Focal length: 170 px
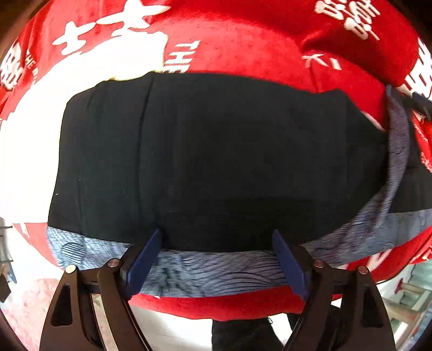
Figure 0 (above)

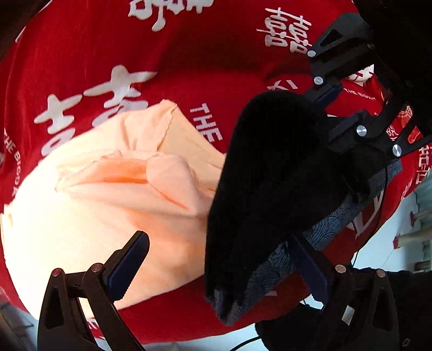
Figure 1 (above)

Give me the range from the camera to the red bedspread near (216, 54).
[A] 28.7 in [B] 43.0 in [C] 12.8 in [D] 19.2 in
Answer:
C
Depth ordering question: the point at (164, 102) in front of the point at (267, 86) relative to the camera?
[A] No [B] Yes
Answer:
B
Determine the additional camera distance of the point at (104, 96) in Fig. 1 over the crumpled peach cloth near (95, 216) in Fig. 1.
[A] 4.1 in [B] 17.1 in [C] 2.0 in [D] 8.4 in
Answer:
A
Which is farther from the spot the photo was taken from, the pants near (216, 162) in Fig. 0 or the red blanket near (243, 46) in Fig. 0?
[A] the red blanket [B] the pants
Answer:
A
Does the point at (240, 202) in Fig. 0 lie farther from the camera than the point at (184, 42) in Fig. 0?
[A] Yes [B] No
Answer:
B
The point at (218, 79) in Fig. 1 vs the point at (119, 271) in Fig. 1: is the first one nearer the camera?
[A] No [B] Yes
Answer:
A
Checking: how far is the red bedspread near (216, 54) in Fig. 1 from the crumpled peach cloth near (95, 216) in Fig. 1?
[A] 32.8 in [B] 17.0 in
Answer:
B
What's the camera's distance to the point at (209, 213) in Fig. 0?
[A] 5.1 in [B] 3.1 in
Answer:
A
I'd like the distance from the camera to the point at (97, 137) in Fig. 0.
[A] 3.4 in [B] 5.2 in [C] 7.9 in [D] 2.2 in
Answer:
B
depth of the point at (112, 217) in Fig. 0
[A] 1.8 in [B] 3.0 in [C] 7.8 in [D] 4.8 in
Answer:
D
